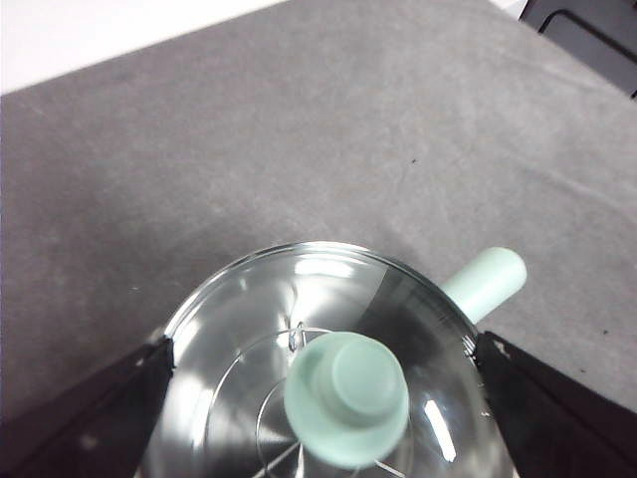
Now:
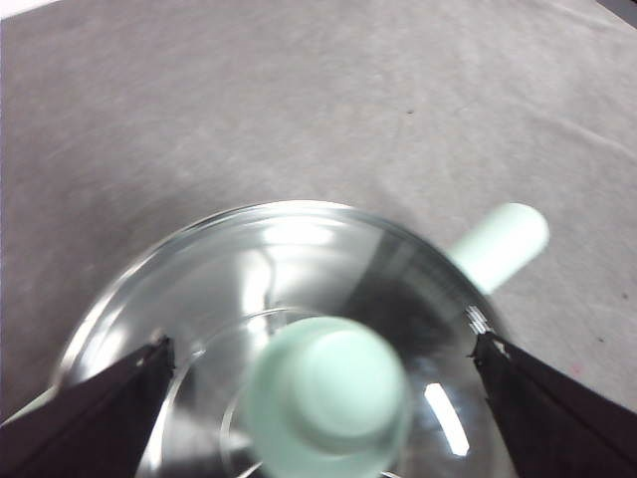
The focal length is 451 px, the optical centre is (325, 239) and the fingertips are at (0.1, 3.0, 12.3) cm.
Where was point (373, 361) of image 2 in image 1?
[385, 362]
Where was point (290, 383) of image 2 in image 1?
[324, 376]
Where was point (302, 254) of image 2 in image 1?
[322, 284]
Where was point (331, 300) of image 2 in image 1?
[345, 321]
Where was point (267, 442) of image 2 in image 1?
[306, 420]
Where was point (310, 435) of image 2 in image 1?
[338, 414]
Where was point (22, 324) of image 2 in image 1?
[77, 333]
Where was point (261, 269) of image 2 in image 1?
[289, 295]
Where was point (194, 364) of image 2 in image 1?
[235, 369]
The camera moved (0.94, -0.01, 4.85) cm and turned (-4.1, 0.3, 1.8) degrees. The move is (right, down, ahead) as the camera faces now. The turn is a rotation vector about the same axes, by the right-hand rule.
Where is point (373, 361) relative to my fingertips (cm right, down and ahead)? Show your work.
Match in image 1: (385, 362)
Lens distortion: small
Corrected for the turn = (385, 362) rotated by (4.1, -0.3, -1.8) degrees = (385, 326)
Disparity in y = 326 - 361 = -35 px
Pixels from centre = 326 - 239 = 87 px
Depth = (focal length * move down - pixels from centre * move ahead) / disparity = (451 * (-0.01) - 87 * 4.85) / (-35) = (-4.51 - 421.95) / (-35) = -426.46 / (-35) = 12.2 cm
Right of the camera = (x - centre x) * depth / focal length = (373 - 325) * 12.2 / 451 = 1.3 cm
Down from the camera = (y - centre y) * depth / focal length = (361 - 239) * 12.2 / 451 = 3.3 cm
Offset = (right, down, depth) - fingertips = (1.3, 3.3, 12.2) - (0.1, 3.0, 12.3) = (1.2, 0.3, -0.1) cm
Between the fingers? yes
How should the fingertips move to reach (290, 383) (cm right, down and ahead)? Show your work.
Match in image 1: (324, 376)
Lens distortion: small
Corrected for the turn = (324, 376) rotated by (4.1, -0.3, -1.8) degrees = (325, 341)
Disparity in y = 341 - 383 = -42 px
Pixels from centre = 341 - 239 = 102 px
Depth = (focal length * move down - pixels from centre * move ahead) / disparity = (451 * (-0.01) - 102 * 4.85) / (-42) = (-4.51 - 494.7) / (-42) = -499.21 / (-42) = 11.9 cm
Right of the camera = (x - centre x) * depth / focal length = (290 - 325) * 11.9 / 451 = -0.9 cm
Down from the camera = (y - centre y) * depth / focal length = (383 - 239) * 11.9 / 451 = 3.8 cm
Offset = (right, down, depth) - fingertips = (-0.9, 3.8, 11.9) - (0.1, 3.0, 12.3) = (-1.0, 0.8, -0.4) cm
Between the fingers? yes
